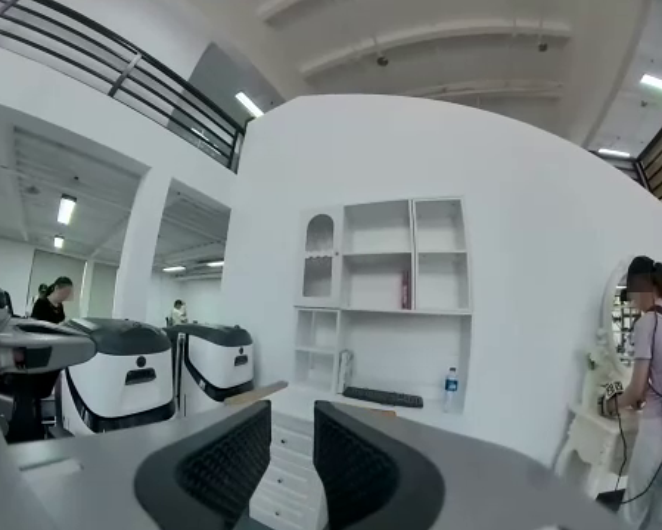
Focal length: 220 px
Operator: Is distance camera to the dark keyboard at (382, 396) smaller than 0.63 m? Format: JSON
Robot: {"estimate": false}
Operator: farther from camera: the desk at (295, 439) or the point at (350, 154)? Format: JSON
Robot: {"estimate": "point at (350, 154)"}
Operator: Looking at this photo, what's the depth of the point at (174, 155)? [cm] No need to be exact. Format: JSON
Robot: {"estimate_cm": 172}
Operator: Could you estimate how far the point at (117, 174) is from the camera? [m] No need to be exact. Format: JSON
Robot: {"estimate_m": 1.74}
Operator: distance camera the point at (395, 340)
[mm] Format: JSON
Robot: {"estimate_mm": 1368}
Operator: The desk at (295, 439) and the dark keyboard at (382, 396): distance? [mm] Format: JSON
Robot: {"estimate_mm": 571}
